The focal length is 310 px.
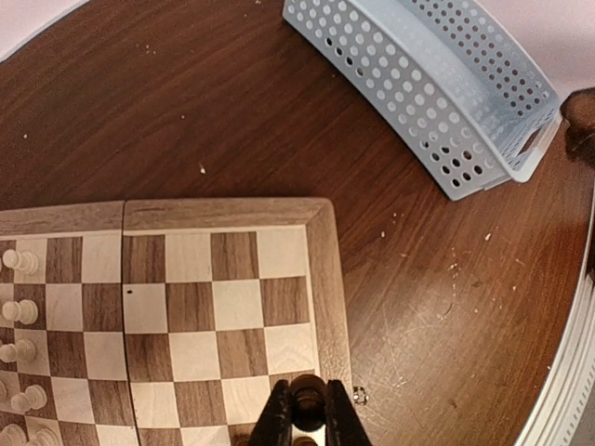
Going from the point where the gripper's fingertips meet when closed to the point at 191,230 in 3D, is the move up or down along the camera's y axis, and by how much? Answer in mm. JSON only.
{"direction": "up", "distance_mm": 54}

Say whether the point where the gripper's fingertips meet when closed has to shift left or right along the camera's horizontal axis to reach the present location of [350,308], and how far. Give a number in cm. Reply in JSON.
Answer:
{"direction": "right", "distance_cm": 3.2}

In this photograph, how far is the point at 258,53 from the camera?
0.268 metres

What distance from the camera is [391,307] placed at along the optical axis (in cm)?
23.7

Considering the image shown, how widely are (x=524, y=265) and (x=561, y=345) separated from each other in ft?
0.407

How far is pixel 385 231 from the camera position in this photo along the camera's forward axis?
0.252m

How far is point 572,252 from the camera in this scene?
0.322 metres

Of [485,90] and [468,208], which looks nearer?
[468,208]

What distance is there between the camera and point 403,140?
0.282 m

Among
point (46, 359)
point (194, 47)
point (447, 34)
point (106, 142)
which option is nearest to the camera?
point (46, 359)

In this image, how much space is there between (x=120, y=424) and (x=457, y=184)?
12.57 inches

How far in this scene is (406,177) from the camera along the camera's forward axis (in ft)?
0.889

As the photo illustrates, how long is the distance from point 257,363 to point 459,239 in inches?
8.27

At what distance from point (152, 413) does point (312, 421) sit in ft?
0.419

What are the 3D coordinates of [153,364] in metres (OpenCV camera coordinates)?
(-0.092, 0.080, 0.163)

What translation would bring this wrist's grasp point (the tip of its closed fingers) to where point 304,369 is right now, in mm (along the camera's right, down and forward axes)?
(-2, 34, 93)

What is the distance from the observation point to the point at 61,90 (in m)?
0.211

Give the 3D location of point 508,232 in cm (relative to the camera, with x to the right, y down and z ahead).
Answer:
(21.8, 0.0, 29.1)

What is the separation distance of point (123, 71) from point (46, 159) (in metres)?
0.106

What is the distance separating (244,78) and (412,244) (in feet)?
0.685

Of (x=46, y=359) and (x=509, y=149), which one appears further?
(x=509, y=149)

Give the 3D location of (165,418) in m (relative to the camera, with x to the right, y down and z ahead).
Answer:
(-0.086, 0.114, 0.156)

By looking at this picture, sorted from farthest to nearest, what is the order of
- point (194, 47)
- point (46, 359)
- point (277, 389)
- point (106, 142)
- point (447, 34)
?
point (447, 34)
point (194, 47)
point (106, 142)
point (46, 359)
point (277, 389)

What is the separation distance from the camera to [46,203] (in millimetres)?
188

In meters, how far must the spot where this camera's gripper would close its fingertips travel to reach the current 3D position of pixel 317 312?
0.104

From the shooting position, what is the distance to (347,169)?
0.844 ft
